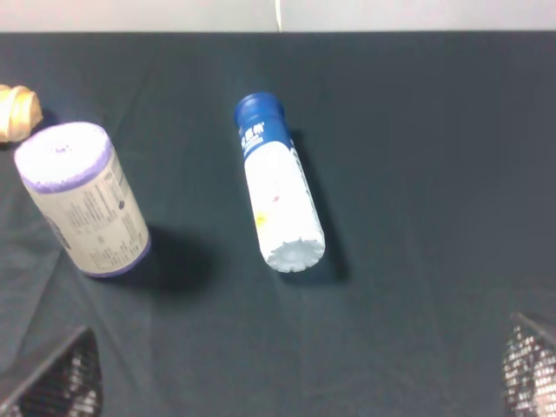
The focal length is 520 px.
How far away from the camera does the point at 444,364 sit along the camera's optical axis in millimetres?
365

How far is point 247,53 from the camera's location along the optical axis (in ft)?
2.116

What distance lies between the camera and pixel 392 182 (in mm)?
484

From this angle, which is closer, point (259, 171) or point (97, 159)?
point (97, 159)

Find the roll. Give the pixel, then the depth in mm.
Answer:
(82, 200), 355 mm

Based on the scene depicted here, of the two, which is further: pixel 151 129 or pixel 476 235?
pixel 151 129

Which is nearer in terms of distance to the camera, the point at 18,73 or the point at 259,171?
the point at 259,171

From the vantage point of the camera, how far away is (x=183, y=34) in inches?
26.83

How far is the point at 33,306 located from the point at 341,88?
37.9 centimetres

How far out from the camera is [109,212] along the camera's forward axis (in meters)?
0.377

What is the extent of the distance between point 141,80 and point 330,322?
1.257 feet

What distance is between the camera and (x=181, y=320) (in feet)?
1.318

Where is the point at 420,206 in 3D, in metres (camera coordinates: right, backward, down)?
(0.127, -0.462, -0.005)

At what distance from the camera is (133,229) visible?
41.2 cm

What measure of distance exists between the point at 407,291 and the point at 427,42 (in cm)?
36.0

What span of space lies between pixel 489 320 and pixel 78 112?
461 mm

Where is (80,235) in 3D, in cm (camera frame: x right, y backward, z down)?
(-14.1, -37.9, 1.7)

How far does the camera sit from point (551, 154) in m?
0.494
